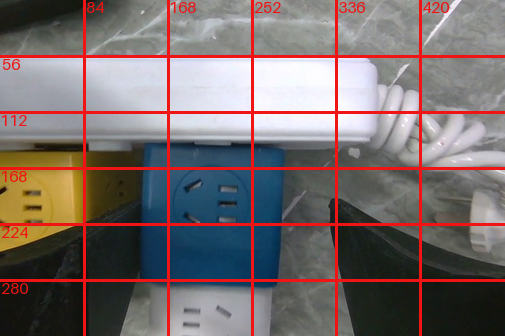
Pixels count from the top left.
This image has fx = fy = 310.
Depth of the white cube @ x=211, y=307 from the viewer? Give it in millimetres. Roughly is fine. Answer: 126 mm.
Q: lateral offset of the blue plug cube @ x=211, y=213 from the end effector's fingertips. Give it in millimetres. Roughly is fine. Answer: 10 mm left.
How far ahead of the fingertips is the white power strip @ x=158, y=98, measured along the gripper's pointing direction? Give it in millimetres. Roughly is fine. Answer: 8 mm.
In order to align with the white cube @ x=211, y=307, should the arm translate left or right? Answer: Left.
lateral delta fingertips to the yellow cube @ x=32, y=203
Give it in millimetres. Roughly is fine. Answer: 86 mm left.
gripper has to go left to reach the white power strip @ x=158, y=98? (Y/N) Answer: Y.
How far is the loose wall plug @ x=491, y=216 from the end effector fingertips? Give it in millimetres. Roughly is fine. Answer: 119 mm.
